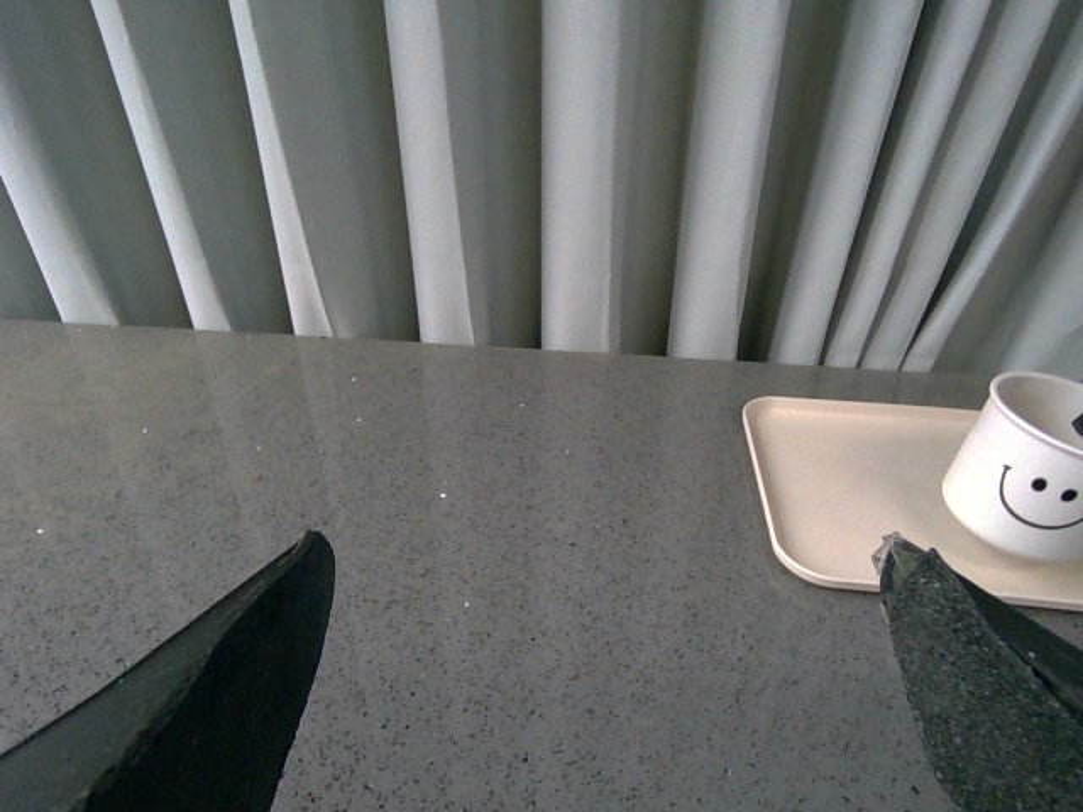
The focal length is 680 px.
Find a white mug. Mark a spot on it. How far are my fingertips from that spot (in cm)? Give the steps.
Where the fingertips would meet: at (599, 558), depth ≈ 10.2 cm
White mug: at (1012, 481), depth ≈ 39.7 cm
Forward = object depth − fingertip depth = 39.7 − 10.2 = 29.5 cm
Right of the fingertips ≈ 27.1 cm
Down from the fingertips ≈ 1.7 cm
Total distance = √(forward² + right² + down²) = √(29.5² + 27.1² + 1.7²) = 40.1 cm
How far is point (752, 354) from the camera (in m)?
0.722
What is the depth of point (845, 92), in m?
0.532
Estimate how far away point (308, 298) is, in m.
0.688
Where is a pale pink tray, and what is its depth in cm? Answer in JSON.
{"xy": [848, 472], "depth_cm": 52.0}
